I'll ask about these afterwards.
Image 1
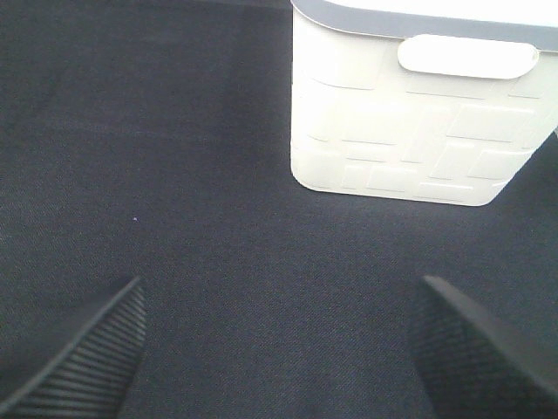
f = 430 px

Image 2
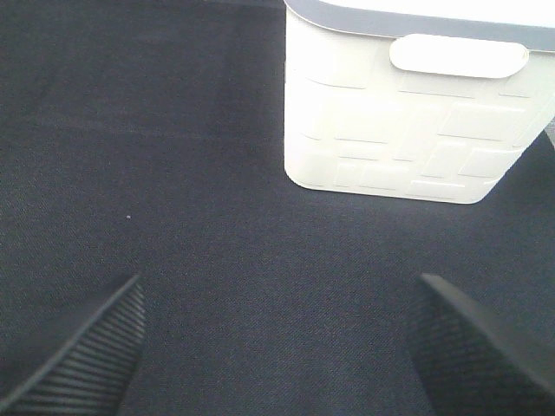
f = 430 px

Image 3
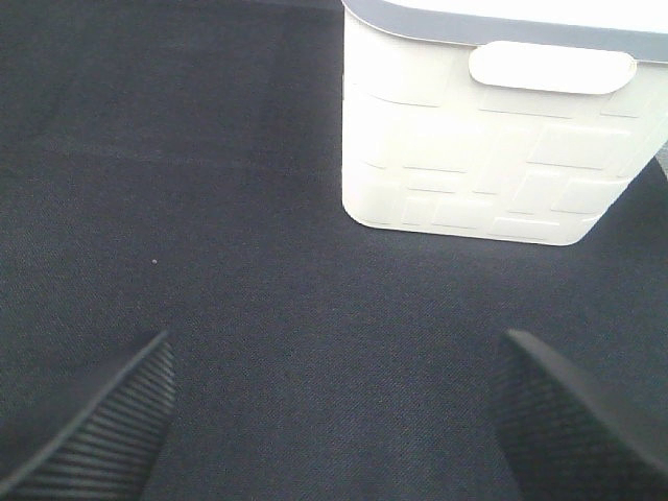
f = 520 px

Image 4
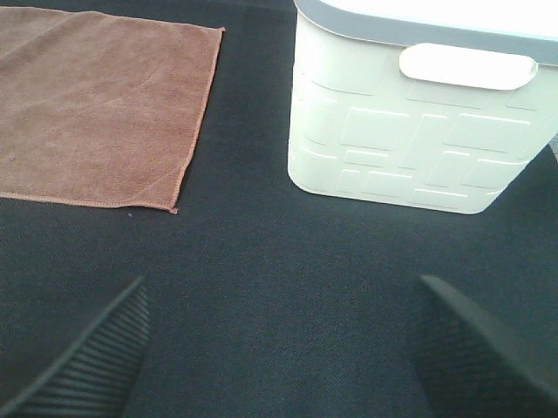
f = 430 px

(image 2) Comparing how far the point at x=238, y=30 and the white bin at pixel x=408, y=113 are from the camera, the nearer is the white bin at pixel x=408, y=113.
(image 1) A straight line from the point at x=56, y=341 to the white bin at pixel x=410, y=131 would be 13.0 inches long.
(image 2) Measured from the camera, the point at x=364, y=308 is 14.7 inches away.
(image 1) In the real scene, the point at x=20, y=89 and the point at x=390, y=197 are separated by 17.7 inches, point to point.
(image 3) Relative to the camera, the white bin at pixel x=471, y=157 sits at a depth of 14.6 inches.
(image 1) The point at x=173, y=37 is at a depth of 24.0 inches.
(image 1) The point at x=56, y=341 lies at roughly 3.3 inches from the camera.
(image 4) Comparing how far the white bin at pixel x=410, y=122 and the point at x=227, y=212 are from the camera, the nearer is the white bin at pixel x=410, y=122.
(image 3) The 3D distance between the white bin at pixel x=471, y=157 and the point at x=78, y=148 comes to 14.1 inches.
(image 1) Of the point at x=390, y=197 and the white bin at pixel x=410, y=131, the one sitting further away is the point at x=390, y=197.
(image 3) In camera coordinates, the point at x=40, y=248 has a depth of 16.5 inches.
